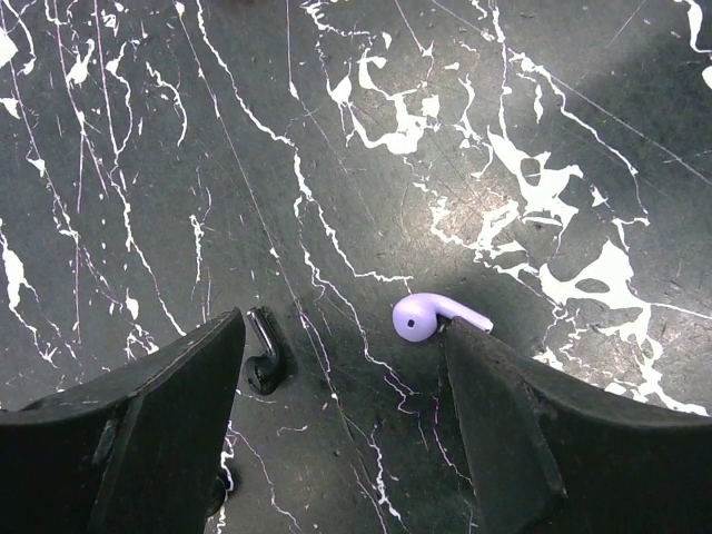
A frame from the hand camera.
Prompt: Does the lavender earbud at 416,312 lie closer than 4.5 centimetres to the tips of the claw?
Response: yes

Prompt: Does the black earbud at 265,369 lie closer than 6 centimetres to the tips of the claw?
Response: yes

